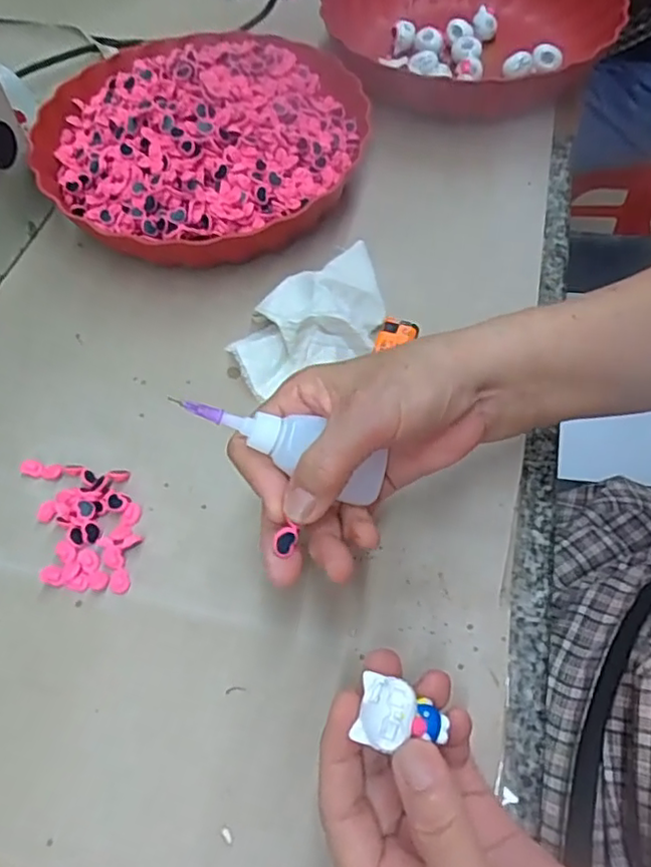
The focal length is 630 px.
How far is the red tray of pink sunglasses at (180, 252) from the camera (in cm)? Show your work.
Edge pixels: (29, 150), (364, 150)
True size ~ 24.7 cm
Size in the image = 364 - 29 = 335 px
Distance from the camera = focal length * true size / size in the image = 630 * 24.7 / 335 = 46.5 cm
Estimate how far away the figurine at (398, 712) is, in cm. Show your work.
Edge pixels: (350, 728), (450, 727)
True size ~ 3.7 cm
Size in the image = sqrt((450 - 350)**2 + (728 - 727)**2) = 100 px
Distance from the camera = focal length * true size / size in the image = 630 * 3.7 / 100 = 23.3 cm
